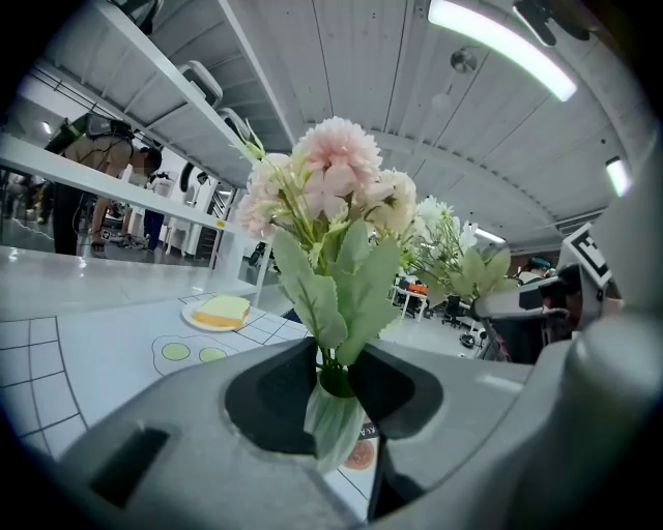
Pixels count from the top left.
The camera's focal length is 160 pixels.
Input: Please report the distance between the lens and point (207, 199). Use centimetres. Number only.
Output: 268.4
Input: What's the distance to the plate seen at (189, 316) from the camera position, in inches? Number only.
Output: 10.1
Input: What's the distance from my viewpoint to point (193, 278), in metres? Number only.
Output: 0.861
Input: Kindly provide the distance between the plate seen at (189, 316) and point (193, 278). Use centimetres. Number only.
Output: 87.8
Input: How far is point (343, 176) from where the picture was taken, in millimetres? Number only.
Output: 107
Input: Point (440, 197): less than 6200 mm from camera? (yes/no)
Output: Yes
